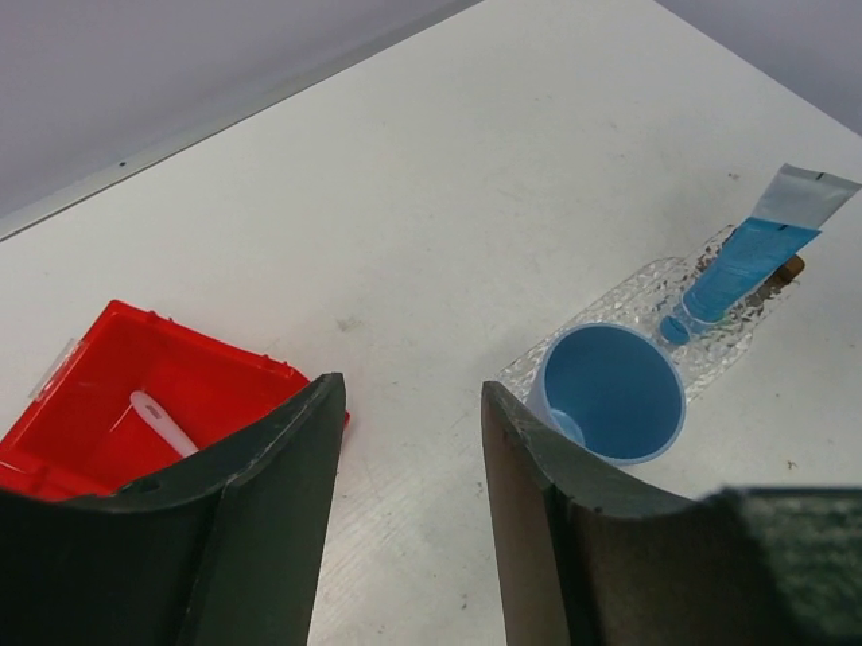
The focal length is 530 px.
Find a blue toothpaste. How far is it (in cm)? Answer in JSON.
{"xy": [800, 198], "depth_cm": 34.4}
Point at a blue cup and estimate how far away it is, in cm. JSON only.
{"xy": [606, 389], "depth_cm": 37.3}
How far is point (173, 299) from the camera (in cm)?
45.3
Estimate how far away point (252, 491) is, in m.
0.077
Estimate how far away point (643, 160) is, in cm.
57.2
